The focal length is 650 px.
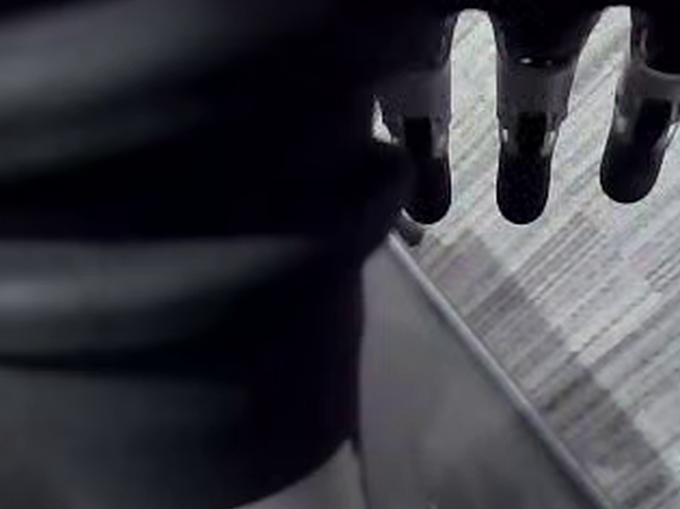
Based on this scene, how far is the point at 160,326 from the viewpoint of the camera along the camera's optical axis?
0.178 ft

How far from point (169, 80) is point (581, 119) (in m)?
0.580

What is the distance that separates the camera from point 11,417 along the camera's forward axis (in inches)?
5.53

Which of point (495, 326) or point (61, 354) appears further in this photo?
point (495, 326)

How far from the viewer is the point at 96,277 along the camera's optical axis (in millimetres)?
53

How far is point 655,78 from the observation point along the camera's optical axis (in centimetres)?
11.7

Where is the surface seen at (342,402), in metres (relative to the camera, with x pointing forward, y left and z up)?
(0.067, 0.000, -0.015)

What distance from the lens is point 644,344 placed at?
522mm

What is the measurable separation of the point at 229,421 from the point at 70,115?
0.027 m

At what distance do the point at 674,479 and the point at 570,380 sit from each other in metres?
0.123

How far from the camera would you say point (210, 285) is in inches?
2.10

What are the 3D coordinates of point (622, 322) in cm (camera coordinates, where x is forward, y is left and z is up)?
(53.4, -24.4, -5.6)

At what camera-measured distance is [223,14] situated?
0.157ft

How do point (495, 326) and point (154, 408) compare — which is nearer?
point (154, 408)

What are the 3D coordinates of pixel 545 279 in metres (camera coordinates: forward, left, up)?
(0.574, -0.185, -0.020)

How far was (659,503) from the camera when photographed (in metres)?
0.498

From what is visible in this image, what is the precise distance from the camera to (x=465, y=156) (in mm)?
627
